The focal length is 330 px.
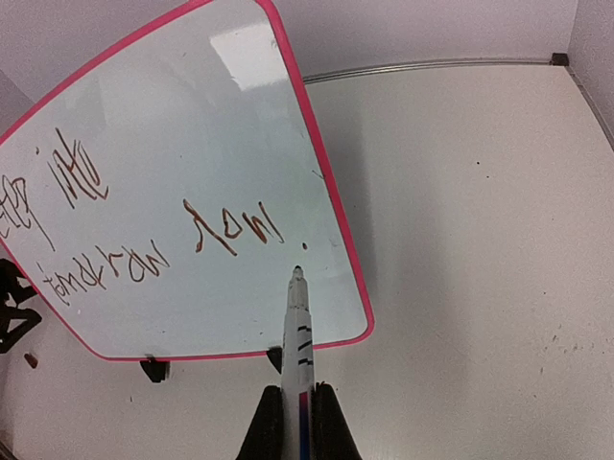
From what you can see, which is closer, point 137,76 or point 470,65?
point 137,76

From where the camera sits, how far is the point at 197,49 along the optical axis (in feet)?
0.477

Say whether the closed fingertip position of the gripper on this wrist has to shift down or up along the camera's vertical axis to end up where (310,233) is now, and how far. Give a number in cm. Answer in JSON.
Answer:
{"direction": "up", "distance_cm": 4.9}

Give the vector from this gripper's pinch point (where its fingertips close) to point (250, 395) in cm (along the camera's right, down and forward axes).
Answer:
(-5.1, 11.4, 20.7)

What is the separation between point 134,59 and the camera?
0.479 ft

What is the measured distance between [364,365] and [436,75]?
0.421 metres

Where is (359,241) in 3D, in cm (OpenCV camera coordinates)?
(6.4, 1.2, 34.8)

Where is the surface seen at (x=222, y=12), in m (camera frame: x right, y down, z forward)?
(-0.038, -0.106, 0.134)

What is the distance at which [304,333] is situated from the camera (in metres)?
0.111

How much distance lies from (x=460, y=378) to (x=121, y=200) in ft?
1.015

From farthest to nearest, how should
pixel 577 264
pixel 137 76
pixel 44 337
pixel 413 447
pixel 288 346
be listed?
pixel 44 337 > pixel 577 264 > pixel 413 447 > pixel 137 76 > pixel 288 346

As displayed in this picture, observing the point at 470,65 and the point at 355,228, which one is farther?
the point at 470,65

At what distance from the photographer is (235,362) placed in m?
0.323

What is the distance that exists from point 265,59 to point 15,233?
0.288m

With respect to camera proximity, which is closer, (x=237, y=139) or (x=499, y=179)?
(x=237, y=139)

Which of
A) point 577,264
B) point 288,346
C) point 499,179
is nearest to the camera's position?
point 288,346

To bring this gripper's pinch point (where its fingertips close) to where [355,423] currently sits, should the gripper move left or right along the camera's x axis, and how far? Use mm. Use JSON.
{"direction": "right", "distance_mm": 48}

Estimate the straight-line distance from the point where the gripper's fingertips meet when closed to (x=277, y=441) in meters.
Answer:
0.026

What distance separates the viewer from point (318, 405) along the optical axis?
7.7 centimetres

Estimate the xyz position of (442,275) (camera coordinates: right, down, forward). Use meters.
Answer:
(0.140, 0.044, 0.302)

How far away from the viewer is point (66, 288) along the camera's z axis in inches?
10.83

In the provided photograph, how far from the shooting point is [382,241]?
34.0 centimetres

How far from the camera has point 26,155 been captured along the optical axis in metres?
0.182

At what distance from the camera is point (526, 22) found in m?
0.366

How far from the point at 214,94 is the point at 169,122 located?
32 millimetres

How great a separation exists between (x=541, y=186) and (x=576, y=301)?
13.7 cm

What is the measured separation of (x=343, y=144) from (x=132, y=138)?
0.980 feet
